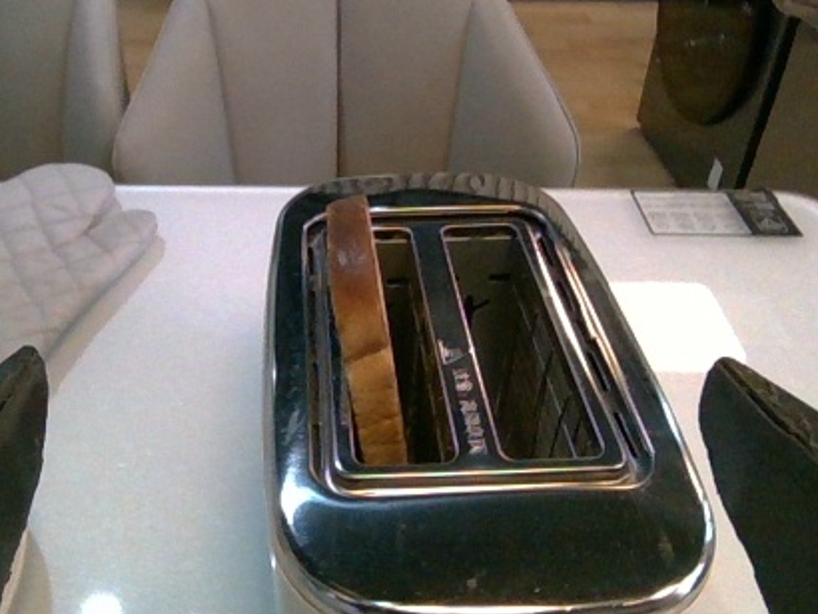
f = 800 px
<question>Please say distance from gripper finger tip until the bread at pixel 362,323. (Unit: inches)</question>
<answer>8 in.</answer>
<question>Give the along-axis distance from the fingertip plane to the toaster at pixel 485,511. (Unit: inches)</question>
<answer>4 in.</answer>
<question>distance left right from fingers to the toaster at pixel 485,511? (Unit: inches)</question>
<answer>2 in right.</answer>
<question>In the end effector frame, what up/down move lines me up with the toaster at pixel 485,511? (Unit: inches)</question>
<answer>6 in down.</answer>
